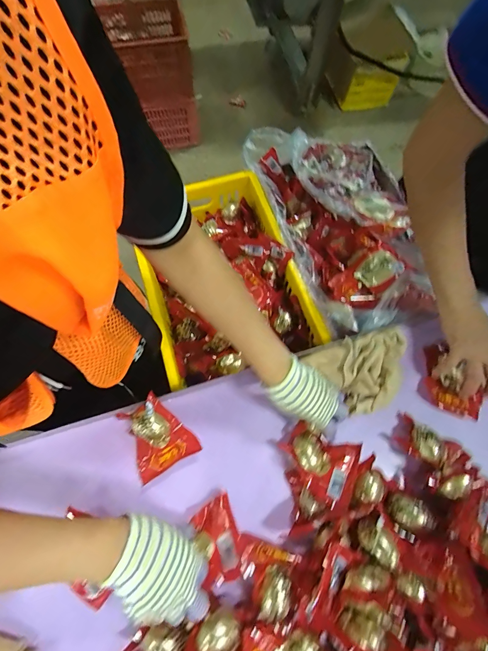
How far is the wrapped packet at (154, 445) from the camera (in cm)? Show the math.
Opposite edges: (118, 412), (158, 476)
Real span ≈ 11.2 cm
Apparent span = √((158 − 118)² + (476 − 412)²) = 75 px
Focal length ≈ 310 px
Distance from the camera = focal length × real span ÷ apparent span = 310 × 11.2 ÷ 75 = 46.3 cm
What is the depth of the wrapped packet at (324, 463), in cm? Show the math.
Opposite edges: (311, 427), (312, 515)
Real span ≈ 12.9 cm
Apparent span = √((312 − 311)² + (515 − 427)²) = 88 px
Distance from the camera = focal length × real span ÷ apparent span = 310 × 12.9 ÷ 88 = 45.4 cm
